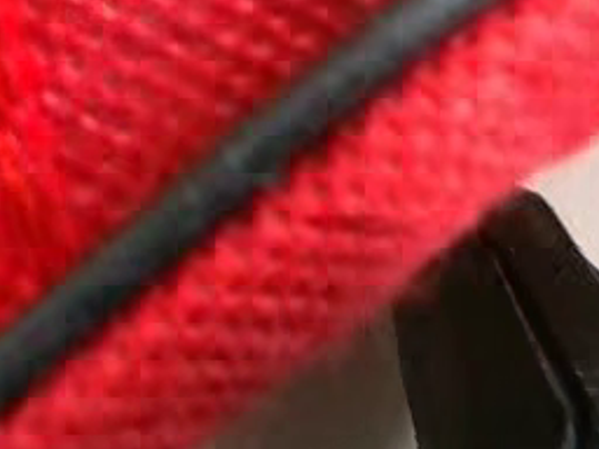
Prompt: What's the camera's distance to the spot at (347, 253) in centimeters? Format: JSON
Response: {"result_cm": 7.2}

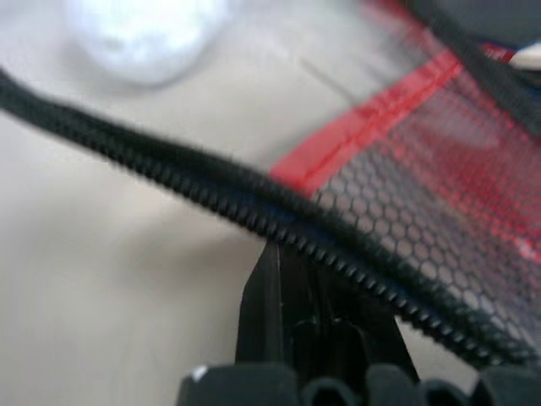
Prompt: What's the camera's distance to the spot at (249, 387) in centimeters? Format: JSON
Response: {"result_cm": 4.8}

